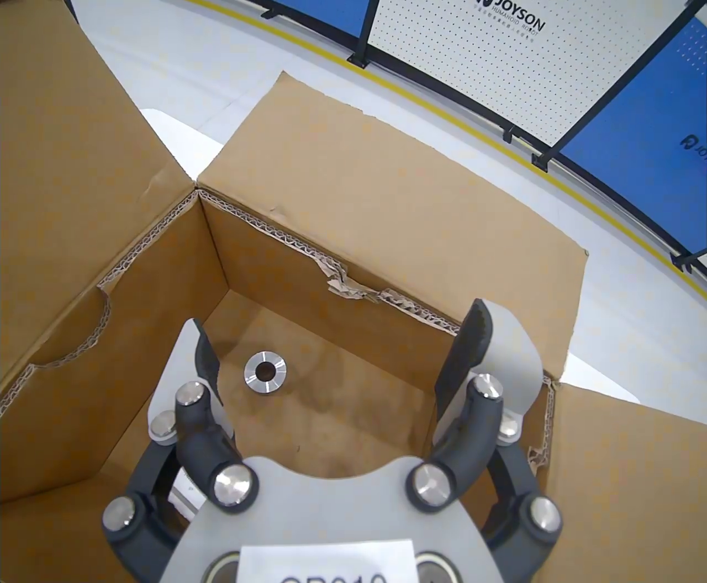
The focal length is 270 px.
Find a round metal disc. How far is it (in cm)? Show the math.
Position in the image: (266, 369)
Edges: (244, 372), (286, 372)
Size in pixels = 286 - 244 = 42 px
Physical size ≈ 4.5 cm
Depth = focal length · physical size / size in pixels = 270 · 4.5 / 42 = 28.9 cm
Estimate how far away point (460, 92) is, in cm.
179.1
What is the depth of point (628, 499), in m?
0.15
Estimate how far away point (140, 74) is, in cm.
122.1
